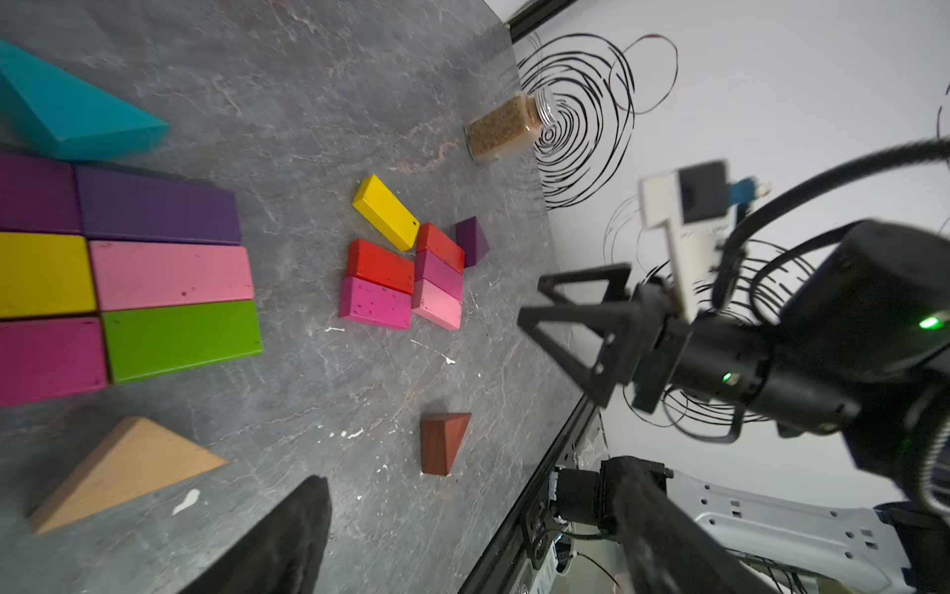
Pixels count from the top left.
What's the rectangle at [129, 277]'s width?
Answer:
Looks like 0.029 m.
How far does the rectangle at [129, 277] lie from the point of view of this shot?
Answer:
It's roughly 0.149 m from the lens.
